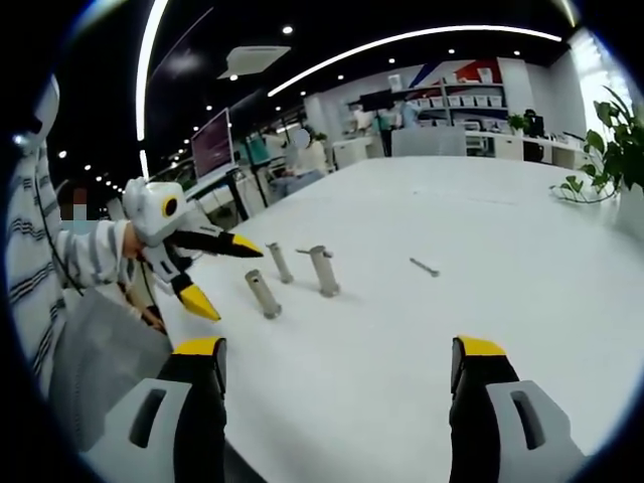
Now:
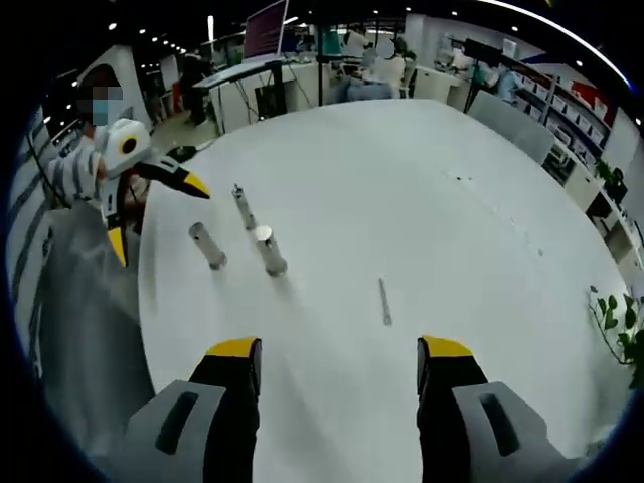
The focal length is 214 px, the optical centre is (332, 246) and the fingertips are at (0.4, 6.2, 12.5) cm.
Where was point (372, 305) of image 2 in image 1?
[418, 272]
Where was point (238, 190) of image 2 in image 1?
[273, 245]
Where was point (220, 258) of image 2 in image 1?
[276, 307]
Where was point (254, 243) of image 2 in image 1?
[299, 286]
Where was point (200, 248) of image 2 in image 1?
[257, 294]
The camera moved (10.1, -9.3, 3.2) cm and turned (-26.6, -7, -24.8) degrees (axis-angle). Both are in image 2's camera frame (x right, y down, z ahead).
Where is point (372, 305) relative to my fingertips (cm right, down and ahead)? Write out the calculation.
Same point in image 1: (418, 272)
Lens distortion: small
Corrected for the turn = (418, 272) rotated by (26.6, 7, 24.8) degrees = (452, 215)
Parallax in y = 215 − 305 = -90 px
Pixels from centre = 215 − 246 = -31 px
Depth = (focal length × move down − pixels from centre × move ahead) / parallax = (214 × (-9.3) − (-31) × 3.2) / (-90) = (-1990.2 − (-99.2)) / (-90) = -1891 / (-90) = 21.0 cm
Right of the camera ≈ 4.1 cm
Down from the camera ≈ 6.1 cm
From the fingertips = (right, down, depth) − fingertips = (4.1, 6.1, 21.0) − (0.4, 6.2, 12.5) = (3.7, -0.1, 8.5) cm
Between the fingers? no
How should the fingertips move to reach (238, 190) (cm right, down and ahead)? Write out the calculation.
Same point in image 1: (273, 245)
Lens distortion: too large to triangulate
Depth ≈ 23.0 cm
Right of the camera ≈ -11.1 cm
Down from the camera ≈ -6.6 cm
From the fingertips = (right, down, depth) − fingertips = (-11.1, -6.6, 23.0) − (0.4, 6.2, 12.5) = (-11.5, -12.8, 10.5) cm
Between the fingers? no
